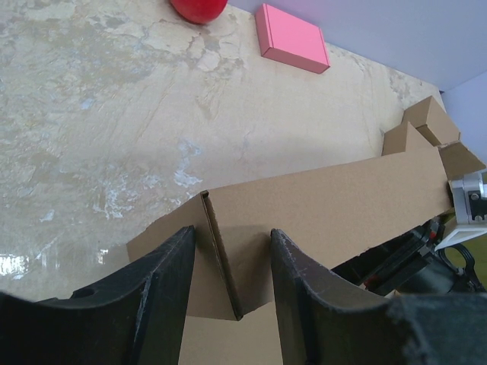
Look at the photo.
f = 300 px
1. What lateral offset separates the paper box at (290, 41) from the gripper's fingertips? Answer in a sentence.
That's 0.077 metres right.
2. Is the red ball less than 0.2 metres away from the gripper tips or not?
No
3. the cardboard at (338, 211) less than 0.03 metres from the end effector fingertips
No
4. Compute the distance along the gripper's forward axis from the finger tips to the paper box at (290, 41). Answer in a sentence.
The paper box at (290, 41) is 0.397 metres ahead.
